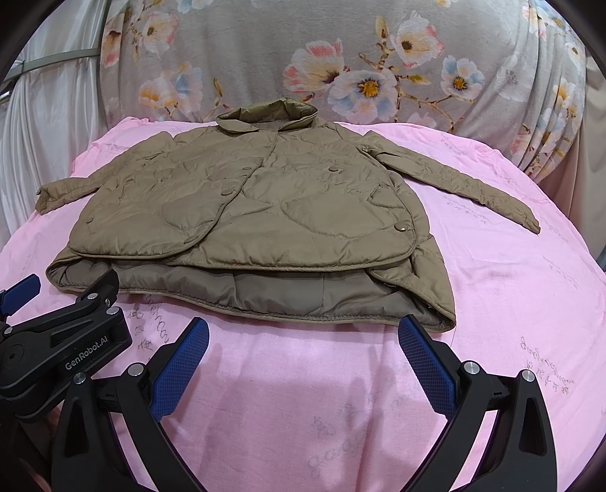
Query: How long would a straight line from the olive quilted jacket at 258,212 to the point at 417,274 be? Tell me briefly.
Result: The straight-line distance between the olive quilted jacket at 258,212 and the point at 417,274 is 15.3cm.
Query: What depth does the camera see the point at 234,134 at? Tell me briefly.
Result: Measured from the camera, the point at 234,134 is 49.2cm away.
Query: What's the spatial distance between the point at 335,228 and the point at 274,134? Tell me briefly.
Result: The distance from the point at 335,228 to the point at 274,134 is 39.1cm.
